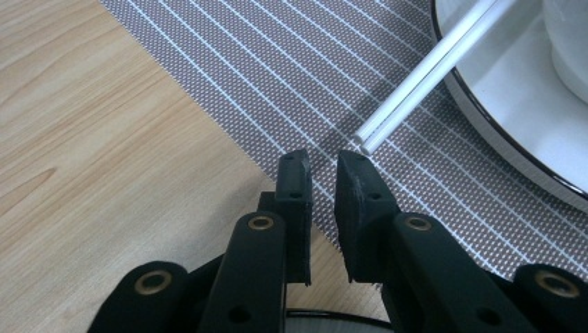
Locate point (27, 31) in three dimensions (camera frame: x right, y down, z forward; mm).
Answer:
(-145, -74, 163)

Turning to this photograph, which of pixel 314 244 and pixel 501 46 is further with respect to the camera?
pixel 501 46

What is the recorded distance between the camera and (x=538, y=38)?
0.145 metres

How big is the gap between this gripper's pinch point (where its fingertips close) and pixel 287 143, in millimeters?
32

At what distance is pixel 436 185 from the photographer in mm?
129

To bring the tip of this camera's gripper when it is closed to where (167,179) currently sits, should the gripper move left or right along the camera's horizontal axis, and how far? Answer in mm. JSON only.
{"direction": "left", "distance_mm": 65}

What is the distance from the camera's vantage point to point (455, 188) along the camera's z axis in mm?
128

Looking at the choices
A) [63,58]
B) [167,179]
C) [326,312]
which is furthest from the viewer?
[63,58]

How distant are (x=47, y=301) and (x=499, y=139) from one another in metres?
0.175

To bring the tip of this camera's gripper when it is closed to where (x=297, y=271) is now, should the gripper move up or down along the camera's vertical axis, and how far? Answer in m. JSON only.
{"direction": "down", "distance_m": 0.021}

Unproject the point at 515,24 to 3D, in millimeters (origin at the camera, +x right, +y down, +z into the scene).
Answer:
(109, -71, 148)

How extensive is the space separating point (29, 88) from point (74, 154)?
48 mm

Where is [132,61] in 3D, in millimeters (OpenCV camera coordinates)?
(-83, -54, 154)

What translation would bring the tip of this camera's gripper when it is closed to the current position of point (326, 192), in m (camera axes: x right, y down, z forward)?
(0.004, 0.003, 0.013)

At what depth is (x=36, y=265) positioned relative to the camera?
0.386 feet

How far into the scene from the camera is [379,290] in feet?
0.372

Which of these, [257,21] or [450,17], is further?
[257,21]

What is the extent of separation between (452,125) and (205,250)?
4.81 inches

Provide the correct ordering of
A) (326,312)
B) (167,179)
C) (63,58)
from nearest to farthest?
(326,312)
(167,179)
(63,58)

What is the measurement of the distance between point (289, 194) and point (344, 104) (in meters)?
0.077

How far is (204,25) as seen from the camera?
0.534ft

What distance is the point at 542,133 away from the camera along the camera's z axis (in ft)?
0.420

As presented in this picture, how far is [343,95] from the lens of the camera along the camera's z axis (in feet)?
0.478

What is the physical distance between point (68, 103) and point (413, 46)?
0.576ft

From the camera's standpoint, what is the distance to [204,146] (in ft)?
0.447

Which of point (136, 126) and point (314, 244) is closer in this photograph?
point (314, 244)
